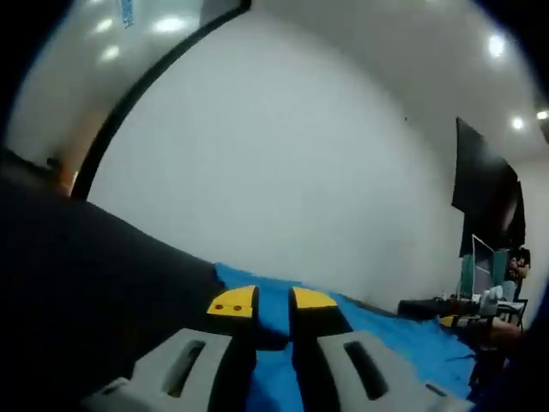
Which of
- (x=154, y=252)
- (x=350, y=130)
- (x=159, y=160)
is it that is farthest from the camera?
(x=350, y=130)

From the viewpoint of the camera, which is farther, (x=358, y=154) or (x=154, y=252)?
(x=358, y=154)

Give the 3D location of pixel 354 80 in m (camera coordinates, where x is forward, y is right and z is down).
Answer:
(1.027, 0.566, -0.941)

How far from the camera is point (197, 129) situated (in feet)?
1.972

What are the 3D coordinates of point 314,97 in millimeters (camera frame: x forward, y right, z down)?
(838, 192, -586)

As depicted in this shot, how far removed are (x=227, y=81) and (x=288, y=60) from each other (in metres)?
0.426

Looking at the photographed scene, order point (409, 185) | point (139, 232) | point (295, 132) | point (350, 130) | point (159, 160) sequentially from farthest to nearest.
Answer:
point (409, 185) > point (350, 130) > point (295, 132) > point (159, 160) > point (139, 232)

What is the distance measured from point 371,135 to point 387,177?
0.293 metres

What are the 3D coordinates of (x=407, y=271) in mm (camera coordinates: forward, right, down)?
(1094, 1012, 508)

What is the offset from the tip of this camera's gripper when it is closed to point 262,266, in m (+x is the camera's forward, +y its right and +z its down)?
(0.539, -0.057, 0.176)

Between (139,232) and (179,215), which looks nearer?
(139,232)

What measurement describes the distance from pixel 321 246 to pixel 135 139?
890mm

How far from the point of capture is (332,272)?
2.596 ft

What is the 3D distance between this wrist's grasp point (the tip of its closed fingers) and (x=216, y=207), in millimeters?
538

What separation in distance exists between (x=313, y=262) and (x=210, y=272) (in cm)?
46.2

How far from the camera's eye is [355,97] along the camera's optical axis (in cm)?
99.2

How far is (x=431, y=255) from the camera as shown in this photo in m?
1.325

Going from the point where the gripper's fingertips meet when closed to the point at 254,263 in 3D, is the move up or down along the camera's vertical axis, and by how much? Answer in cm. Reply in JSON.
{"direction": "down", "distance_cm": 16.3}

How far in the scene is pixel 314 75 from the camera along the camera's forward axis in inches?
33.95

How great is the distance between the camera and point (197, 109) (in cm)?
60.2

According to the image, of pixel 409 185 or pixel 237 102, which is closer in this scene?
pixel 237 102

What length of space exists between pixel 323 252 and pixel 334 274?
0.136 meters

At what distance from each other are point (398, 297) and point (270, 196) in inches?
48.83

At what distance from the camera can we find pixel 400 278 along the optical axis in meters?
1.044

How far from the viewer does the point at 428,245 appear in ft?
4.239

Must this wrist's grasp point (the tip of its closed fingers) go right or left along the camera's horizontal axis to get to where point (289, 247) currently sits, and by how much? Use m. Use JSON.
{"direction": "right", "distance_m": 0.046}

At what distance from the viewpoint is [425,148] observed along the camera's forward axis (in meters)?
1.453
